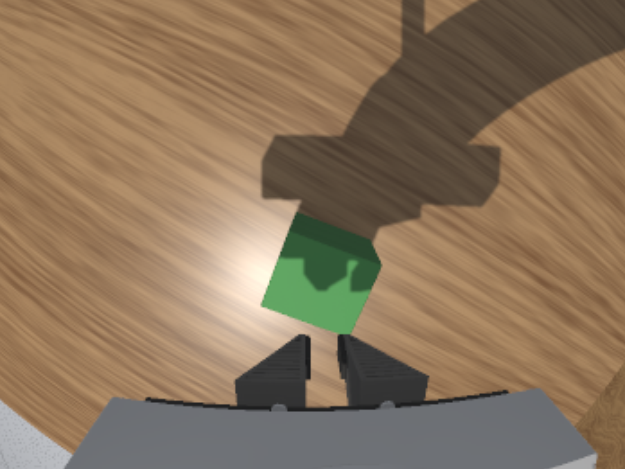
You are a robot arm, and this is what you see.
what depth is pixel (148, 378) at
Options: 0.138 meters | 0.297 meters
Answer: 0.297 meters
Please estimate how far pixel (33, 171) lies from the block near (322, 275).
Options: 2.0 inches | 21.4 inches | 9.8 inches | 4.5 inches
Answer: 9.8 inches
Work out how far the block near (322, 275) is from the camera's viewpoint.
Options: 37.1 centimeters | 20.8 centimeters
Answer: 20.8 centimeters
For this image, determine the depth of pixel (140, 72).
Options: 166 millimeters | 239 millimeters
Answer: 239 millimeters
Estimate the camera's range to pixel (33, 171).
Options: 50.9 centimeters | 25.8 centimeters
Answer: 25.8 centimeters
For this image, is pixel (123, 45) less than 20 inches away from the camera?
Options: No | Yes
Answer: Yes
